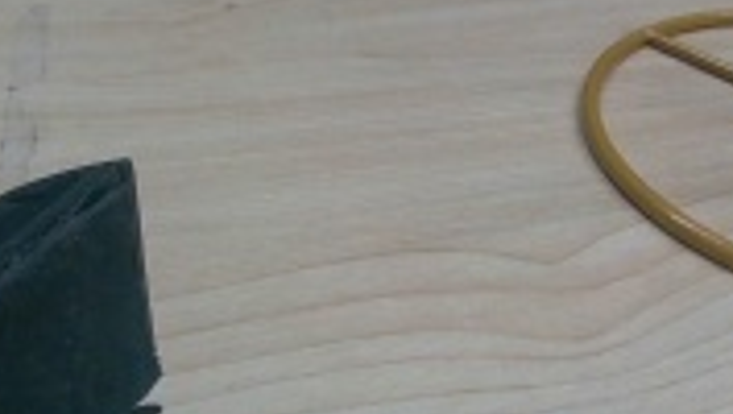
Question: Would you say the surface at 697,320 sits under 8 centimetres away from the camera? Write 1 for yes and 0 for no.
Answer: 0

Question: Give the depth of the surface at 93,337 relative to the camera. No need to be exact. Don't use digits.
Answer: nine centimetres

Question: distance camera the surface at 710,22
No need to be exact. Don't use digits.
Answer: thirty centimetres

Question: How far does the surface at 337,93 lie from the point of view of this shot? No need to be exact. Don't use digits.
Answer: twenty-seven centimetres

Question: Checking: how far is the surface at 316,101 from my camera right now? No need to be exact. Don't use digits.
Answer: twenty-seven centimetres

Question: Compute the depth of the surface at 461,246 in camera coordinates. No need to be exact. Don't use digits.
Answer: twenty-one centimetres

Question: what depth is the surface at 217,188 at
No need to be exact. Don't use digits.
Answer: twenty-three centimetres

